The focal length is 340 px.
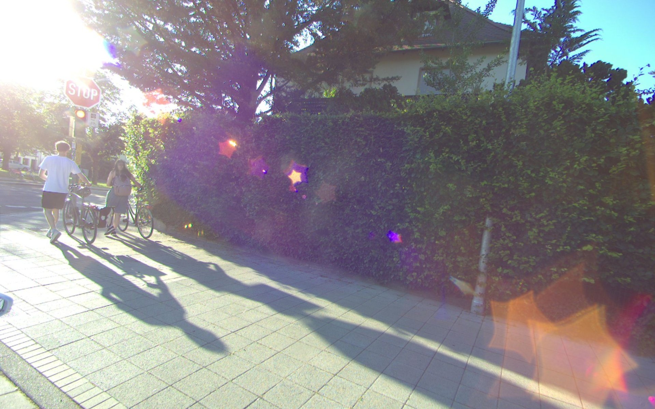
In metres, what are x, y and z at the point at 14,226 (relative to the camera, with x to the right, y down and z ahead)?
(-7.09, 0.28, 7.59)

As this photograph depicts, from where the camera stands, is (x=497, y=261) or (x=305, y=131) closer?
(x=497, y=261)

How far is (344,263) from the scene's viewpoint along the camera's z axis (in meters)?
6.16

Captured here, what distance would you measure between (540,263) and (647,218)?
125 centimetres

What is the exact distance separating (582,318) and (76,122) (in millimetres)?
36254

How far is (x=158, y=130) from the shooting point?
8.29m

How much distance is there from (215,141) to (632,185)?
7.08 metres

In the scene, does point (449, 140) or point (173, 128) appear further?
point (173, 128)

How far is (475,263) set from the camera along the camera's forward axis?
4858 mm

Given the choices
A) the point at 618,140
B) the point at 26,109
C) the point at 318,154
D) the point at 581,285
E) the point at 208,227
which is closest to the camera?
the point at 618,140

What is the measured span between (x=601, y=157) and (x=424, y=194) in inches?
87.7

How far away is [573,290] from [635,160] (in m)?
1.81

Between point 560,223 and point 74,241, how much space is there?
8.42 m

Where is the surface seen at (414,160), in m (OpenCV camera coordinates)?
(1.34, -0.81, 5.27)

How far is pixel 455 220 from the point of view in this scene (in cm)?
500

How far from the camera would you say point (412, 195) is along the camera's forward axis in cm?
534

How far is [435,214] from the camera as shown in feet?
17.1

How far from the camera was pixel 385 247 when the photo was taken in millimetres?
5710

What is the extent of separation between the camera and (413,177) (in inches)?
210

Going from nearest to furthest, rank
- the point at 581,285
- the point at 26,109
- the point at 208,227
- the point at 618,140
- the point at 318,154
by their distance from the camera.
the point at 618,140 → the point at 581,285 → the point at 318,154 → the point at 208,227 → the point at 26,109

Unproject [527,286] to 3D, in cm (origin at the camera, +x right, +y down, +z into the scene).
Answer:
(270, 95, 457)

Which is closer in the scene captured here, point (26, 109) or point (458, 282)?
point (458, 282)

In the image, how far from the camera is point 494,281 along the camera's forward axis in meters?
4.85
